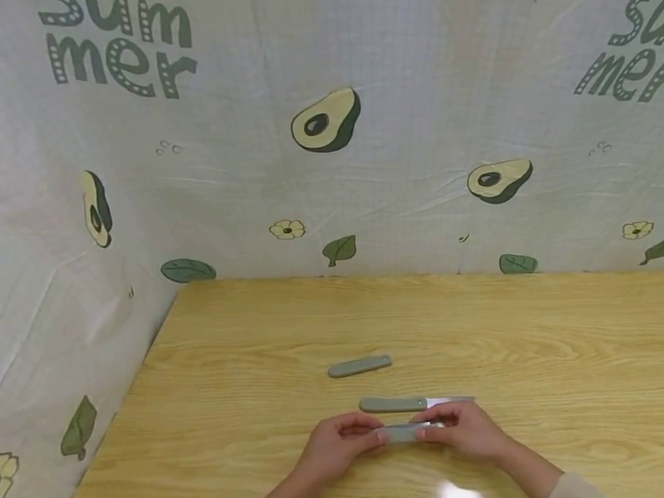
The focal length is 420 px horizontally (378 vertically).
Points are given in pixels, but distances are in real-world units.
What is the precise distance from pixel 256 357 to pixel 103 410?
20.2 centimetres

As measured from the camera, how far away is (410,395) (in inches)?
24.50

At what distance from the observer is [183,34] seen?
0.509 m

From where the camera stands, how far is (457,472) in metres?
0.528

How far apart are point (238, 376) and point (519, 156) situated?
565mm

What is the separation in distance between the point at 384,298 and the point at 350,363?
15.8cm

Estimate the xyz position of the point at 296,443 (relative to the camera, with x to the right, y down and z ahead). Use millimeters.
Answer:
(-48, 300, 600)

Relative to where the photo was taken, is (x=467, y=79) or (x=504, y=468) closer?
(x=504, y=468)

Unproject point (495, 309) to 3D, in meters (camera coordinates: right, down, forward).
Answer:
(0.295, 0.124, 0.722)

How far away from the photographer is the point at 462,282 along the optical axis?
2.610ft

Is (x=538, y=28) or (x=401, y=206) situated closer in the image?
(x=538, y=28)

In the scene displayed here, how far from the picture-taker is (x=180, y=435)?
25.18 inches

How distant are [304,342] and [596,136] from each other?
0.583 meters

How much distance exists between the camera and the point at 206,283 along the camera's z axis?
876 millimetres

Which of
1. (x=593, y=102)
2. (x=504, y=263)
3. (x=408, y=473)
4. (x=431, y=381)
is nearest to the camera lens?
(x=593, y=102)

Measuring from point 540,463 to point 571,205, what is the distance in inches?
17.71

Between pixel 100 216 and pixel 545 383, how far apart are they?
70.2 cm

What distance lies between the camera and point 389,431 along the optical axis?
0.531m

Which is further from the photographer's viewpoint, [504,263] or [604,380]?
[504,263]

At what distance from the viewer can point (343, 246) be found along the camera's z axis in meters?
0.775

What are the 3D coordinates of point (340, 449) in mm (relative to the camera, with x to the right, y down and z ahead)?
(11, 265, 504)

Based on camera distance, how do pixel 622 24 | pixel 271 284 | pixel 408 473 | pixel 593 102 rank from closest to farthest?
1. pixel 622 24
2. pixel 593 102
3. pixel 408 473
4. pixel 271 284

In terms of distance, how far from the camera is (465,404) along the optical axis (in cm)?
52.1
